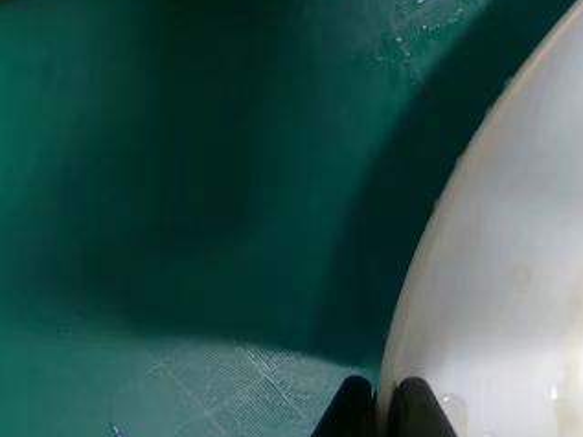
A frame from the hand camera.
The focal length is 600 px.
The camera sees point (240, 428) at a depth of 11.0 centimeters.
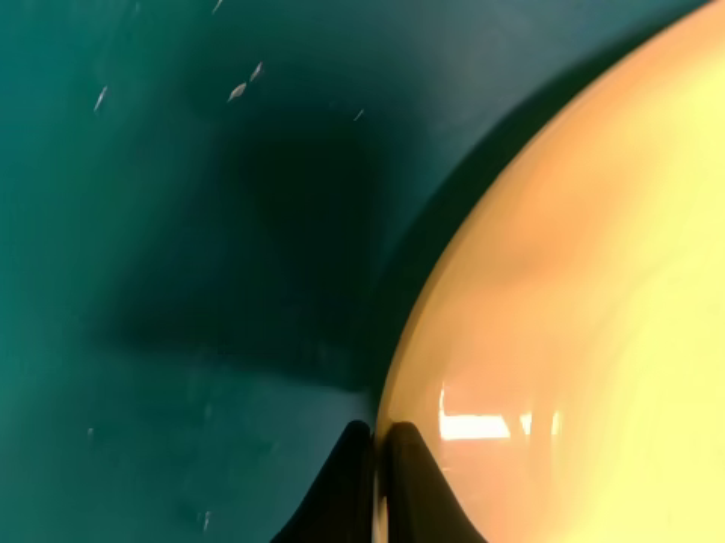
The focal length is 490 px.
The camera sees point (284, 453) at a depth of 11.4 centimeters.
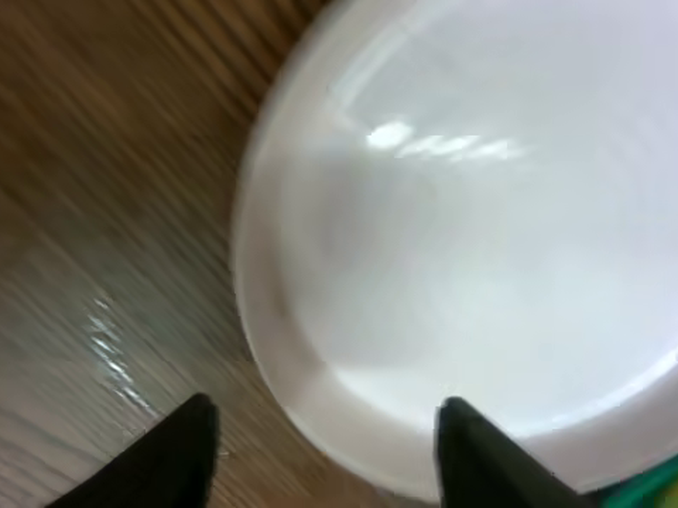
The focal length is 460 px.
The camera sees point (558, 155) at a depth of 15.3 centimeters.
